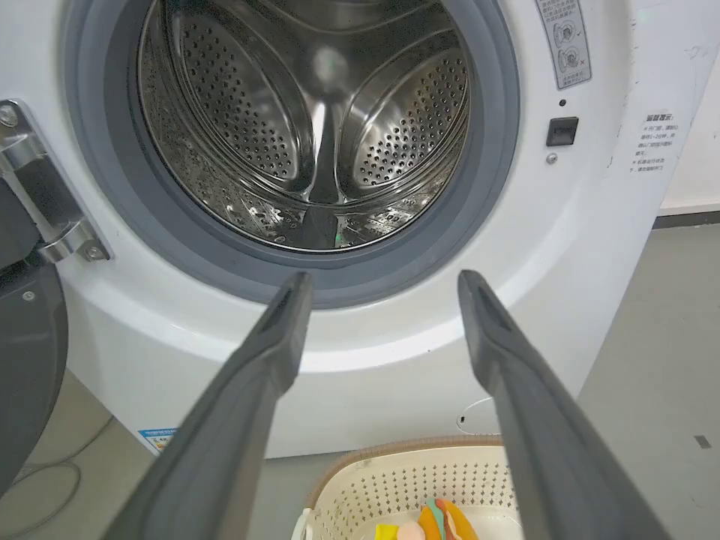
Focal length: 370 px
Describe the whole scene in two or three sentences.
A white front-loading washing machine stands with its door open, showing a shiny metal drum. Below it on the grey floor is a cream basket with small holes, holding some brightly coloured items. Two dark grey gripper fingers reach in from the bottom of the view.
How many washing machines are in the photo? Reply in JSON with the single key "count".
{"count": 1}
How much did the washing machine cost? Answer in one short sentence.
I can't tell the washing machine's price from the photo.
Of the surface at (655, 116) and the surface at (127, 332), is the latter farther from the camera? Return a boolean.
true
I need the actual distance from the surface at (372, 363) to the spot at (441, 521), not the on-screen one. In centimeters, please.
21.3 cm
